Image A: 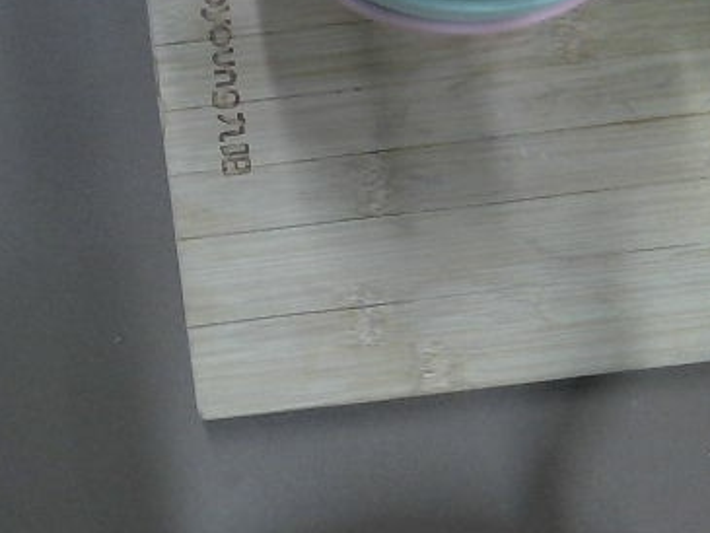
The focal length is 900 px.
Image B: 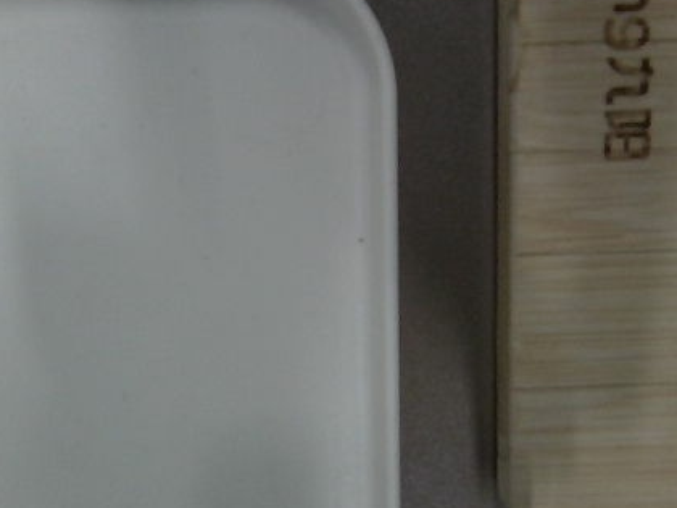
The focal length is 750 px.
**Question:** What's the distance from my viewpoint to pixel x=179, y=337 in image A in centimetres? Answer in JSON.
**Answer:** {"estimate_cm": 32.5}

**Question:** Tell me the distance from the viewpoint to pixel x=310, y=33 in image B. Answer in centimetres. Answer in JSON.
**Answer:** {"estimate_cm": 17.0}

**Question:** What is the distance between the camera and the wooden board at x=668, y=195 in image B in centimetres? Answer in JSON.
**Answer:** {"estimate_cm": 16.2}

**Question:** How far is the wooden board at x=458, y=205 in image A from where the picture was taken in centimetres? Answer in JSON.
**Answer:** {"estimate_cm": 31.8}

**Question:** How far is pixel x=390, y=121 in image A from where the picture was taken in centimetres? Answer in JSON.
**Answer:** {"estimate_cm": 31.4}

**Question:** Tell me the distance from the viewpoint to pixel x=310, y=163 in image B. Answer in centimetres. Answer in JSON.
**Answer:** {"estimate_cm": 17.5}

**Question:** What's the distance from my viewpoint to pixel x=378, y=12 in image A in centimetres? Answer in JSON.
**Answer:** {"estimate_cm": 25.2}

